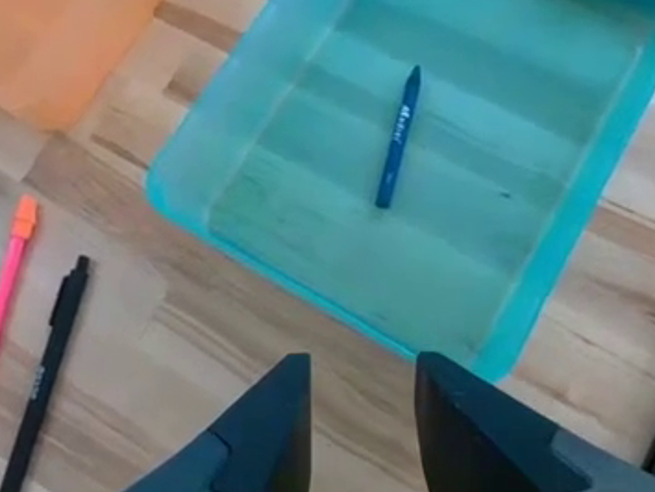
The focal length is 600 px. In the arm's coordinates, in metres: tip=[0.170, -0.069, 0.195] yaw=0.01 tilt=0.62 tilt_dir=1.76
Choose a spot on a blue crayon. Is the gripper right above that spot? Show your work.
Blue crayon: at (398, 134)
Going straight down, the gripper lands at: (383, 412)
Gap right in the picture ~ 0.013 m
Gap up in the picture ~ 0.155 m
Picture right, in the arm's axes = (cos(yaw), sin(yaw)) = (cos(0.01), sin(0.01)) = (1.000, 0.010)
Picture up, in the arm's axes = (-sin(yaw), cos(yaw)) = (-0.010, 1.000)
Move = gap right * picture right + gap up * picture up = 0.013 * (1.000, 0.010) + 0.155 * (-0.010, 1.000) = (0.011, 0.155) m
New position = tip + move = (0.170, -0.069) + (0.011, 0.155) = (0.181, 0.086) m
Distance to move = sqrt(0.011**2 + 0.155**2) = 0.155 m
Lined up (within 0.02 m)? 0.155 >= 0.02, so no
